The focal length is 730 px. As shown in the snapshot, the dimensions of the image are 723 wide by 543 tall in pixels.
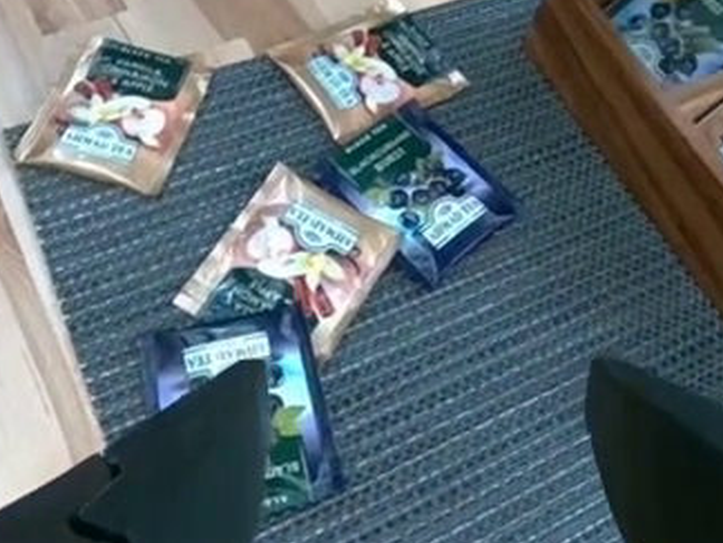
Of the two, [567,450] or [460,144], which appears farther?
[460,144]

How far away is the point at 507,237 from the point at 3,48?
0.823 feet

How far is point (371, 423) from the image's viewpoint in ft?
0.91

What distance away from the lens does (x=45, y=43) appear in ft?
1.14

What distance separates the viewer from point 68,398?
10.64 inches

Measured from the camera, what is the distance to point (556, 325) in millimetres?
302

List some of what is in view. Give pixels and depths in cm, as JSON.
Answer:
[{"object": "loose sachets", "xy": [317, 242], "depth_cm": 30.1}, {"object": "mat", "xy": [583, 284], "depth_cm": 31.2}]

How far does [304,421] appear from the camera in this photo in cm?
27.0

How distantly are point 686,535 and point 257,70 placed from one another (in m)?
0.31

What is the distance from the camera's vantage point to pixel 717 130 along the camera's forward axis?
0.33m

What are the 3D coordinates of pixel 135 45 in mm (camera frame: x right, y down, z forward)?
(-109, -109, 351)

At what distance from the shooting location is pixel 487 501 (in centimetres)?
26.7

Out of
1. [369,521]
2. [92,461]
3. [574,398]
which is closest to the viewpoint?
[92,461]

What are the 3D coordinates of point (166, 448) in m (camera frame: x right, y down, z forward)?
(-0.020, 0.018, 0.076)

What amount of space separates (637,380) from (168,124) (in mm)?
275

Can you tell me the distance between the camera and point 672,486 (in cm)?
8.2

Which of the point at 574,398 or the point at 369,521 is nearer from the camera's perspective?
the point at 369,521

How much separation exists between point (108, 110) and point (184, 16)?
71 millimetres
